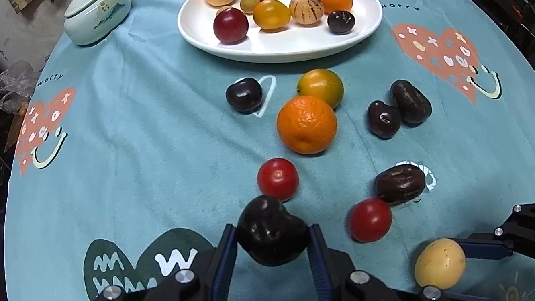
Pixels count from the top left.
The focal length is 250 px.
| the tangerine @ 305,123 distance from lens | 6.7 inches |
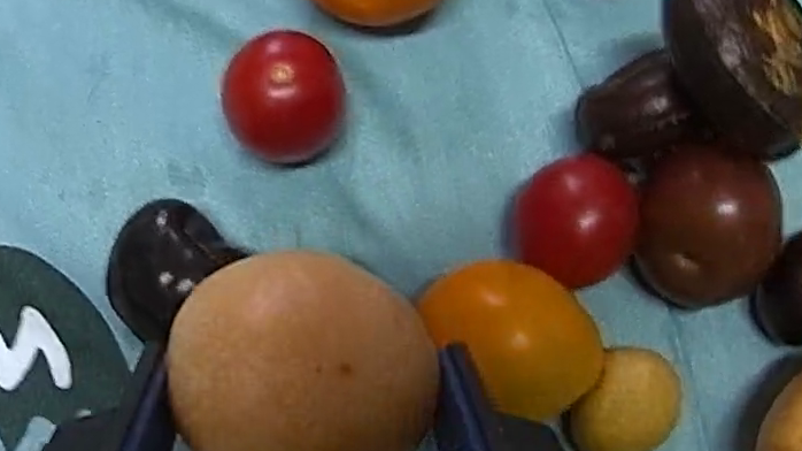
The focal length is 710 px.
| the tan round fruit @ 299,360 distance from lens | 3.9 inches |
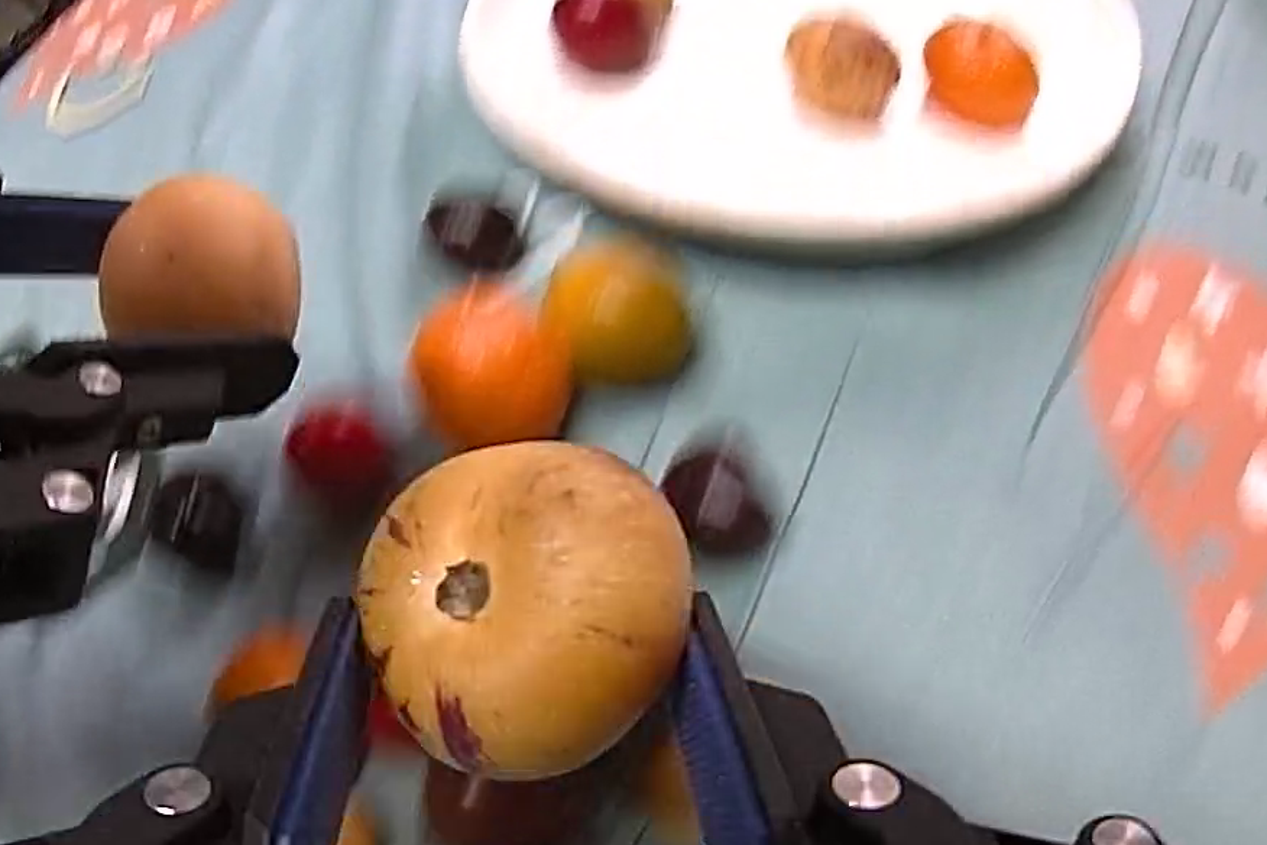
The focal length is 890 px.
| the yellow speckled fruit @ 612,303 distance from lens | 9.3 inches |
